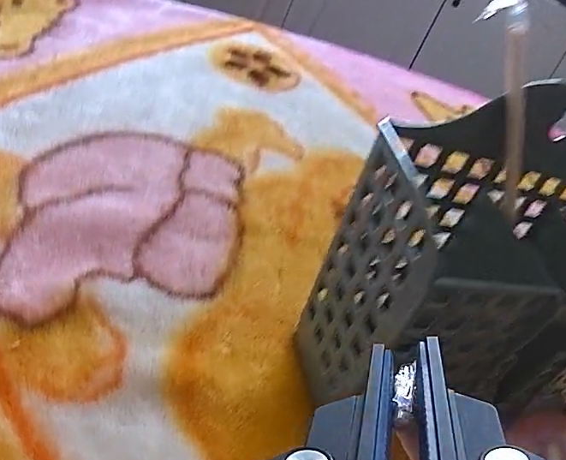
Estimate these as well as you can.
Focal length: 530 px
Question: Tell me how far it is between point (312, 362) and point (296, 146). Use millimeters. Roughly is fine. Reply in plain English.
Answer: Approximately 205 millimeters.

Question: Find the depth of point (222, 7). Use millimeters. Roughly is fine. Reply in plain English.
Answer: 1518 millimeters or so.

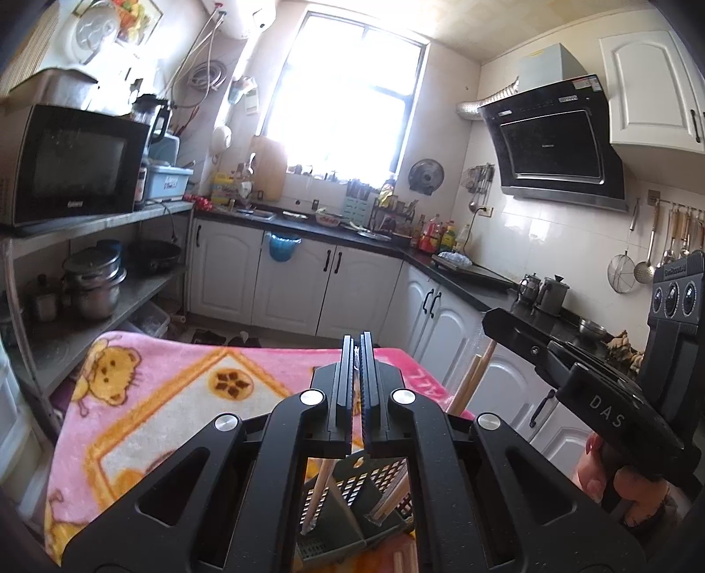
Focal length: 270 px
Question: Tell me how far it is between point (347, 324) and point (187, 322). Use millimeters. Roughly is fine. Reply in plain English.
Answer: Approximately 1001 millimeters.

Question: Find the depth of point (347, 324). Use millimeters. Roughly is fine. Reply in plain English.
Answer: 1689 millimeters or so.

